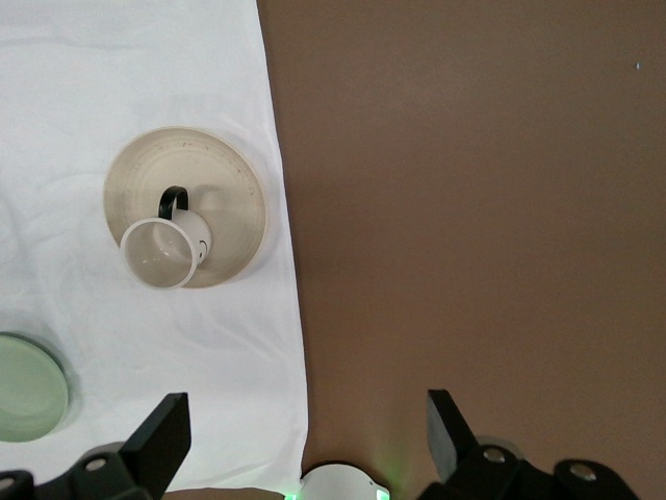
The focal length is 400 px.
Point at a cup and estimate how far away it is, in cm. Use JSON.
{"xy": [164, 247], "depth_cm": 58.4}
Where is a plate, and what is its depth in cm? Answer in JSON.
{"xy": [190, 158], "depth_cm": 55.0}
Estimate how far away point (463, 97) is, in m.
0.53
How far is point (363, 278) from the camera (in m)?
0.60
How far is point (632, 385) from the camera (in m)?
0.65
